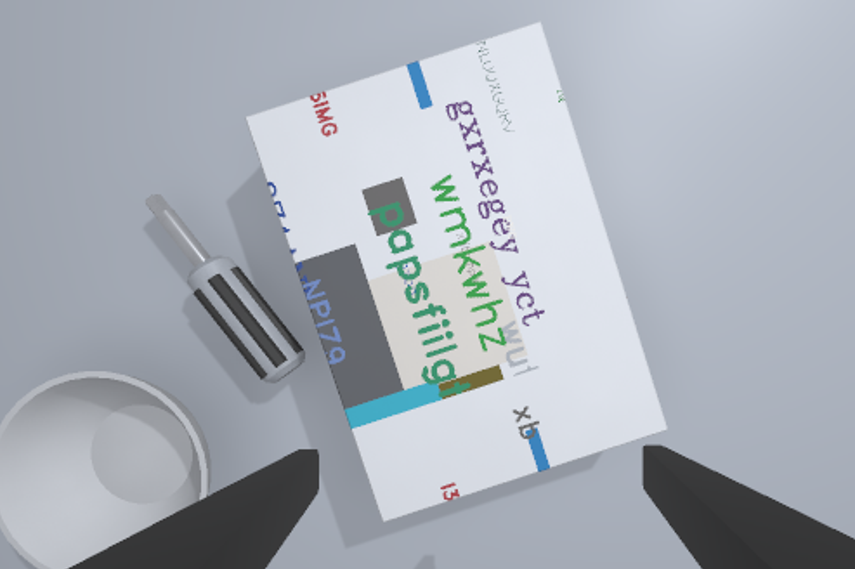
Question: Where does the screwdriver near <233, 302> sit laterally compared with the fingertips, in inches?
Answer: Just about 4.7 inches to the left.

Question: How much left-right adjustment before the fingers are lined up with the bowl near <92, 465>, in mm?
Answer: My estimate is 207 millimeters to the left.

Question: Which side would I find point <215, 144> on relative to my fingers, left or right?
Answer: That's left.

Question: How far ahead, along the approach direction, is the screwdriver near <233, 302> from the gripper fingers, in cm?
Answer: Roughly 8.8 centimeters ahead of the tips.

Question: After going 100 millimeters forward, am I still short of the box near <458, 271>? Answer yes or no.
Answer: no

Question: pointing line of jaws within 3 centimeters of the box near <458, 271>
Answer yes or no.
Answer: no

